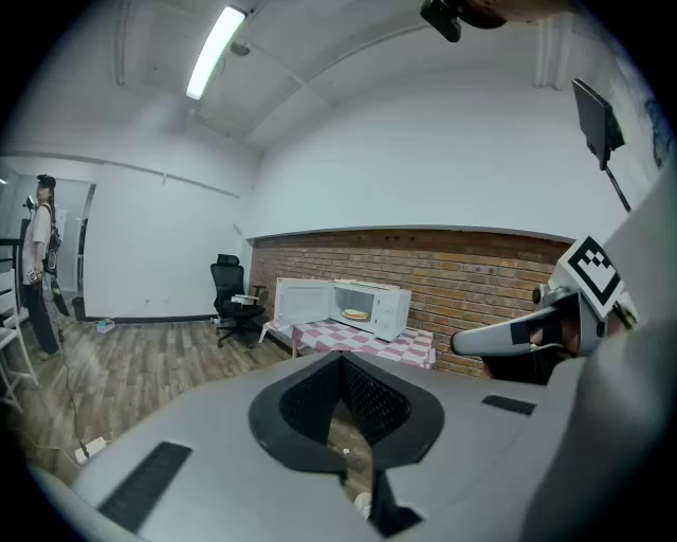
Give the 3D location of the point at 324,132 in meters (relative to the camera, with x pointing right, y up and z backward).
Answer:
(-0.176, 1.571, -1.452)

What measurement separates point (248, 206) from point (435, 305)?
299.3cm

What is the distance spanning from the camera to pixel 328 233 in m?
1.52

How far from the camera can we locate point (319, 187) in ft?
4.67

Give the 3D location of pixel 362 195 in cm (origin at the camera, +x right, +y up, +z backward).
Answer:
(17.1, 59.6, -115.0)

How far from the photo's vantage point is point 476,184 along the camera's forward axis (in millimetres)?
691

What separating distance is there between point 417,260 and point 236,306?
1978 mm

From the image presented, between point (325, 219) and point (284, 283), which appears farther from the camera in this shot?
point (325, 219)

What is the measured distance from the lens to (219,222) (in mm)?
2127

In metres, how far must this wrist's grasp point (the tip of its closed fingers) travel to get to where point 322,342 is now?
0.64

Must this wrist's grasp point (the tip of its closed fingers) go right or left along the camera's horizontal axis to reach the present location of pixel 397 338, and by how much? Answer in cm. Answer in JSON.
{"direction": "right", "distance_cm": 30.4}

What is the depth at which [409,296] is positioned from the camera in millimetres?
923

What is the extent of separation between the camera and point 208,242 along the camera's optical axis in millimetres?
2048

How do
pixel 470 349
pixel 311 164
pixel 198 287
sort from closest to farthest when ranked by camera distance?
pixel 470 349 → pixel 311 164 → pixel 198 287

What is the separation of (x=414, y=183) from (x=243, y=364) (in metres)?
2.17

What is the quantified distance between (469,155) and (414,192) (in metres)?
0.44

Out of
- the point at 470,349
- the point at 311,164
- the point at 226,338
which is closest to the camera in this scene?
the point at 470,349

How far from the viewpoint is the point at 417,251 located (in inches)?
40.87

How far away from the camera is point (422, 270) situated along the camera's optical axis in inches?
39.83

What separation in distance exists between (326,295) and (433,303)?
69.7 cm

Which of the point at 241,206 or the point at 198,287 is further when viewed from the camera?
the point at 241,206

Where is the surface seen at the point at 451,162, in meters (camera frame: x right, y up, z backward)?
(0.697, 0.695, -0.767)

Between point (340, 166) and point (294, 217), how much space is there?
0.70m

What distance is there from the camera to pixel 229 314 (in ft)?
5.40

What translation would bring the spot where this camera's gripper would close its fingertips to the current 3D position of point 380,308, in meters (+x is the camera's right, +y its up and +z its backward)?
(0.193, -0.125, -0.666)

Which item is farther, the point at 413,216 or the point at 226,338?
the point at 226,338

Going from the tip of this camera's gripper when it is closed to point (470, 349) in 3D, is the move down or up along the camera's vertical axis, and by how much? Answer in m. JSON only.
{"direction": "down", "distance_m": 0.026}
